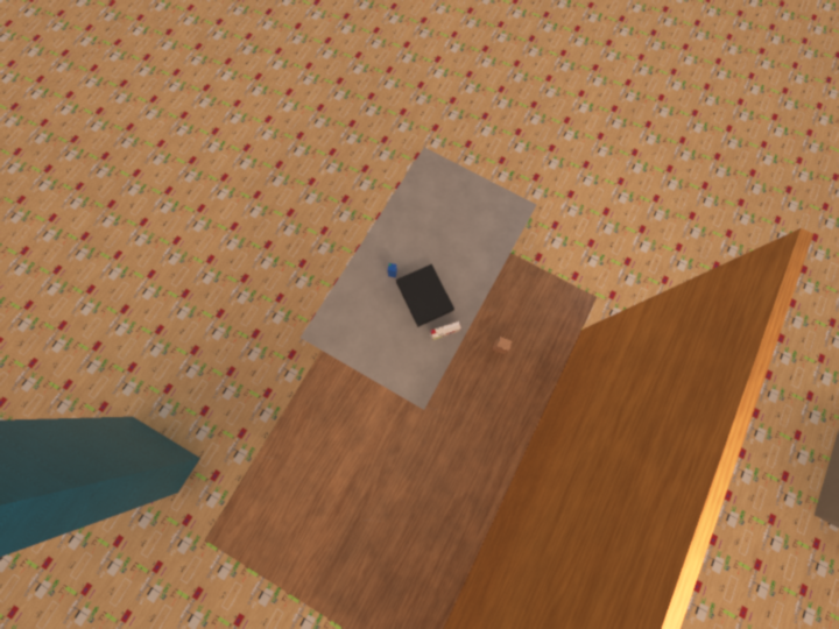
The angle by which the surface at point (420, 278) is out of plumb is 90 deg.
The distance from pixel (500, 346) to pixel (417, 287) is 27.1 centimeters.
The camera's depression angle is 77 deg.
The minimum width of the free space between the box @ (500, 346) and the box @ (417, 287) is 13.9 centimeters.
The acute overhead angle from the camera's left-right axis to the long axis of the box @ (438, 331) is 19 deg.
